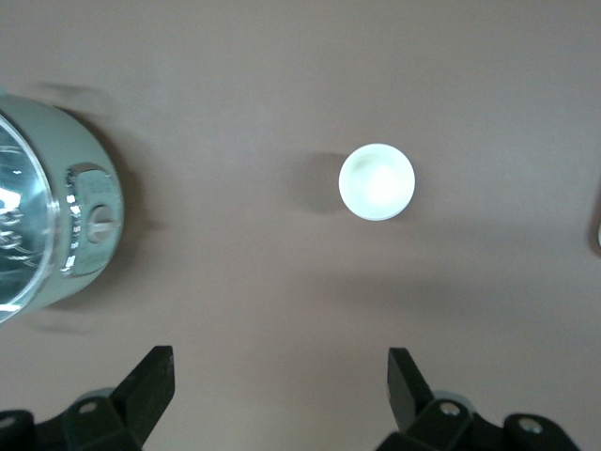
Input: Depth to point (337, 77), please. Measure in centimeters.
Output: 43.7
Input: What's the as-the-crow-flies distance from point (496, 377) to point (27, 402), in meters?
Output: 0.655
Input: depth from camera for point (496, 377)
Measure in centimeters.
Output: 48.7
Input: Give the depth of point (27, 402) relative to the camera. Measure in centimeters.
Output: 51.5
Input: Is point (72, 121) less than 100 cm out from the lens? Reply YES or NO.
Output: YES.
